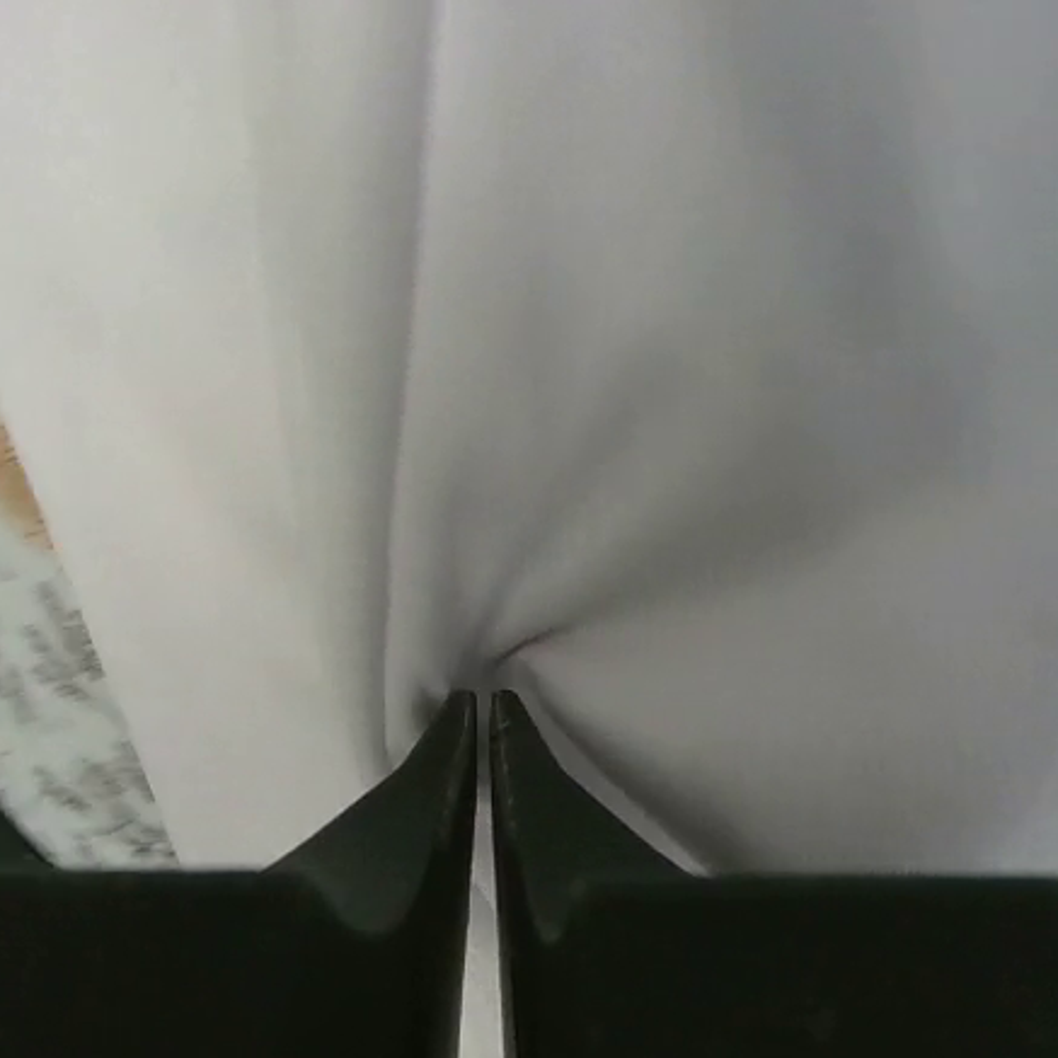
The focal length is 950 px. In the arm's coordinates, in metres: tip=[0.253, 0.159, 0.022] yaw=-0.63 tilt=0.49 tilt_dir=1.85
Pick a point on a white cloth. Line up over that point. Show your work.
White cloth: at (756, 381)
Where the gripper would land: (500, 685)
Error right in the picture ≈ 0.032 m
Error up in the picture ≈ 0.056 m
Picture right, in the arm's axes = (cos(yaw), sin(yaw)) = (cos(-0.63), sin(-0.63)) = (0.808, -0.589)
Picture up, in the arm's axes = (-sin(yaw), cos(yaw)) = (0.589, 0.808)
Move = error right · picture right + error up · picture up = 0.032 · (0.808, -0.589) + 0.056 · (0.589, 0.808) = (0.059, 0.026) m
New position = tip + move = (0.253, 0.159) + (0.059, 0.026) = (0.312, 0.185) m
Length of the move = √(0.059² + 0.026²) = 0.064 m
Lined up before the move (within 0.02 m)? 0.064 ≥ 0.02, so no
